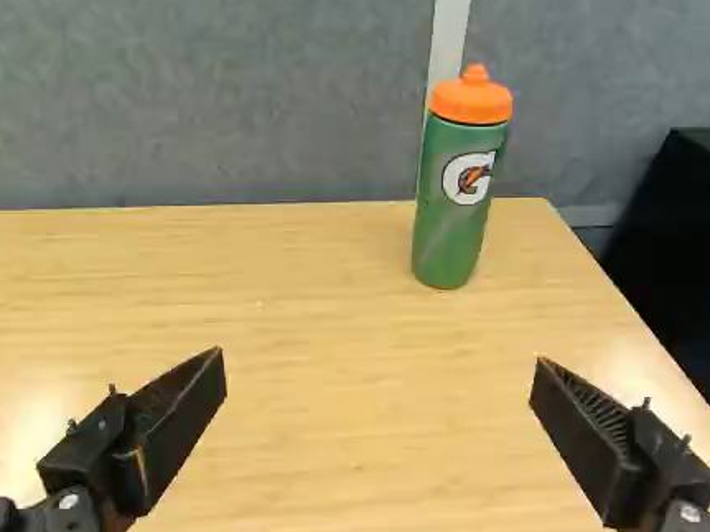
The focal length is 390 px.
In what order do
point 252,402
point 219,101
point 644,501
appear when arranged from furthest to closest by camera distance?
point 219,101
point 252,402
point 644,501

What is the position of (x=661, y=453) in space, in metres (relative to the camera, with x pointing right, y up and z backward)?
(0.088, -0.054, -0.106)

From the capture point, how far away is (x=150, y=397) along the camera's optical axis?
0.143 m

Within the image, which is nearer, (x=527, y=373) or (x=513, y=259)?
(x=527, y=373)

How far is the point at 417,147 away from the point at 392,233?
0.446ft

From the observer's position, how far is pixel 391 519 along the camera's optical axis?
26.3cm

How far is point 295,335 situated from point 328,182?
0.897ft

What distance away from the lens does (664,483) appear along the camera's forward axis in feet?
0.324

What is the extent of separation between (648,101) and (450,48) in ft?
0.989

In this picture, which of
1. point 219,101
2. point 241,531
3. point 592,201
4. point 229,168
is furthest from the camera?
point 592,201

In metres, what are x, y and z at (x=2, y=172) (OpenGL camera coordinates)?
(-0.469, 0.125, -0.544)

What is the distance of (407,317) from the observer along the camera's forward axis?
0.402m

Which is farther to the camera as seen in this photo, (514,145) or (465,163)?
(514,145)

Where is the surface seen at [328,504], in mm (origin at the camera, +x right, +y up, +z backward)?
(-18, -167, -271)

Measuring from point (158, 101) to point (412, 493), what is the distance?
516 mm

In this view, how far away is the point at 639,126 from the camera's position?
0.553 m

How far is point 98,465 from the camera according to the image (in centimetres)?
10.8

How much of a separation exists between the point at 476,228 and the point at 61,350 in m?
0.412

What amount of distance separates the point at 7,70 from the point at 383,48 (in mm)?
437

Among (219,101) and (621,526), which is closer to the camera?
(621,526)

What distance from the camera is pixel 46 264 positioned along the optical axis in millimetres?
470

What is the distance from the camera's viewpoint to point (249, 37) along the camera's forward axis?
464mm

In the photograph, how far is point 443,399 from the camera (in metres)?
0.331
